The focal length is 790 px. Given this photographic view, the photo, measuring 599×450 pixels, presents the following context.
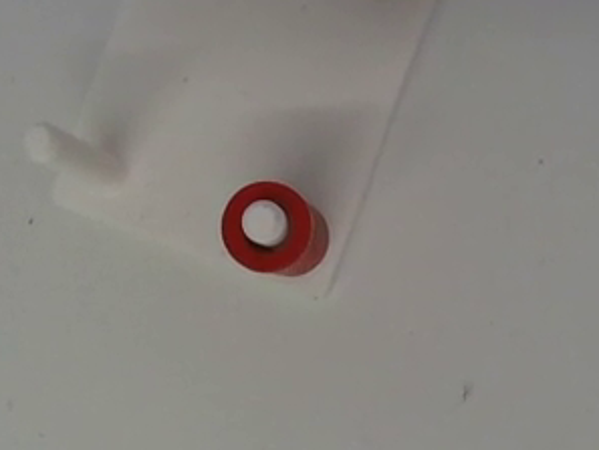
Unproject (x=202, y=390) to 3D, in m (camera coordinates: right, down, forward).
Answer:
(-0.039, 0.067, 0.317)

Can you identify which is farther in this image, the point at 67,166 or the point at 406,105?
the point at 406,105

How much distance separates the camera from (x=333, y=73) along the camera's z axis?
1.052 ft

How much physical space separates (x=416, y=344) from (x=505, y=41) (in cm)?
12.6

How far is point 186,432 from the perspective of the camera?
0.316 metres

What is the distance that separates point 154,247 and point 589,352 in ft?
0.583

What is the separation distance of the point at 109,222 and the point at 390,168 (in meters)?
0.117

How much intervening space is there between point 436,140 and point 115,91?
0.134 m

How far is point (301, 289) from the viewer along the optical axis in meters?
0.314

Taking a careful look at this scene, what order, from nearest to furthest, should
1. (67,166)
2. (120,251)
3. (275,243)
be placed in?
(275,243) → (67,166) → (120,251)

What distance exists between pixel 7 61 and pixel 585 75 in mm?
241

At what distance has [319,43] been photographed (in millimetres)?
323

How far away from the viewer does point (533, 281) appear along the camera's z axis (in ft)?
1.000

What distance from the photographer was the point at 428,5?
0.319m

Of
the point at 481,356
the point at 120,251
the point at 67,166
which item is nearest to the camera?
the point at 67,166

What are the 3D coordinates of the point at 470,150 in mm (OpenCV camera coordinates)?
(68, -29, 314)

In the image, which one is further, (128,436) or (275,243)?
(128,436)

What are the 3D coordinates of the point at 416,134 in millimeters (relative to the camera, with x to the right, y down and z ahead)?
(47, -36, 317)

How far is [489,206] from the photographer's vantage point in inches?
12.22

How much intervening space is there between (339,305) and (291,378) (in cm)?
3.5

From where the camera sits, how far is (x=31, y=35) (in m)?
0.345

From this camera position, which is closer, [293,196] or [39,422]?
[293,196]

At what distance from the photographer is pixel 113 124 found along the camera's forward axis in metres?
0.332
